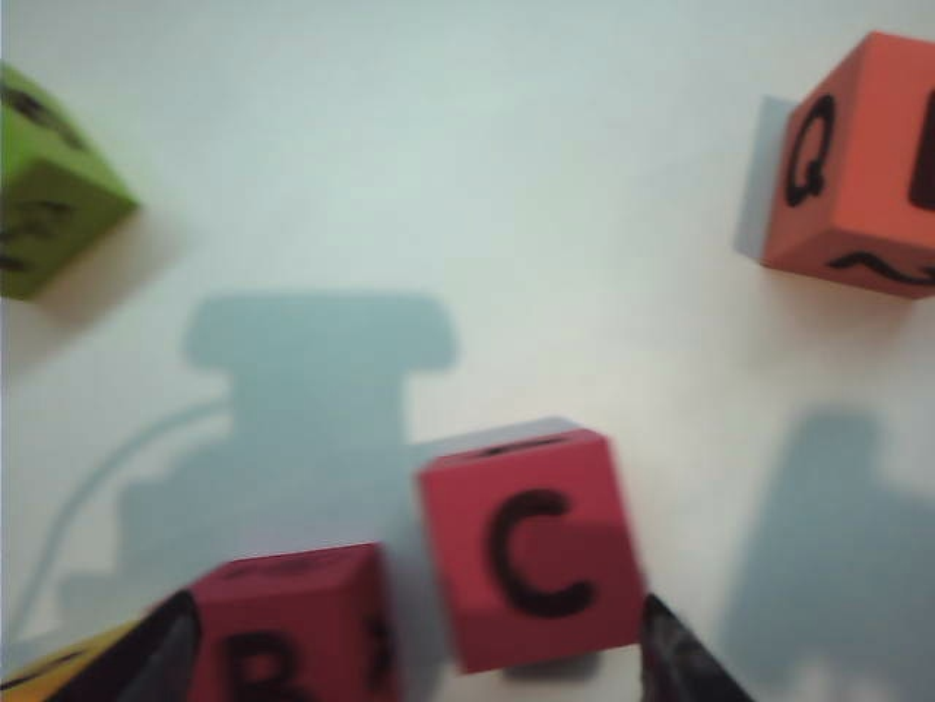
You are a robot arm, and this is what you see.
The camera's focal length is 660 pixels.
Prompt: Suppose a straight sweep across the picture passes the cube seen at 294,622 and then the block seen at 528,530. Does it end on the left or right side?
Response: Right.

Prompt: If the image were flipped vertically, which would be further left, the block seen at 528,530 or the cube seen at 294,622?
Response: The cube.

